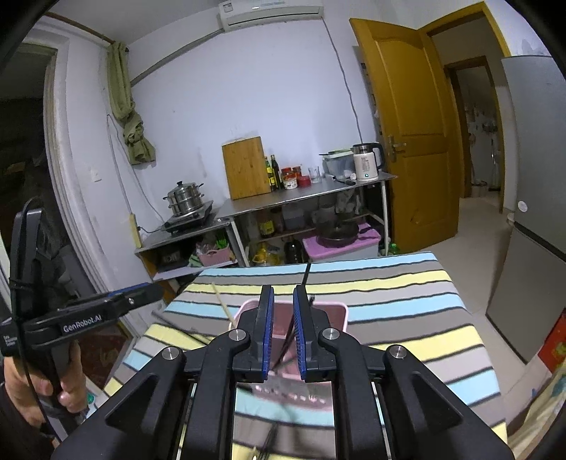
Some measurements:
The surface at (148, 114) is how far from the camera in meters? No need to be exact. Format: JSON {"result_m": 1.3}
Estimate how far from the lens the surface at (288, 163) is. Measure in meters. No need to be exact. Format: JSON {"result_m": 1.6}
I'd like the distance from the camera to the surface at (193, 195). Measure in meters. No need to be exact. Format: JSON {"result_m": 1.4}
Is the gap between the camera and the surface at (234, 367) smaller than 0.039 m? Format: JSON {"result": false}
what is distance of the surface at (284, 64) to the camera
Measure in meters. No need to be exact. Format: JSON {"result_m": 1.3}
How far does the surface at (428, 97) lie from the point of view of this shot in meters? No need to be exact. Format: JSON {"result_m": 1.1}
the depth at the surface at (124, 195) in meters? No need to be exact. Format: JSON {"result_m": 1.2}
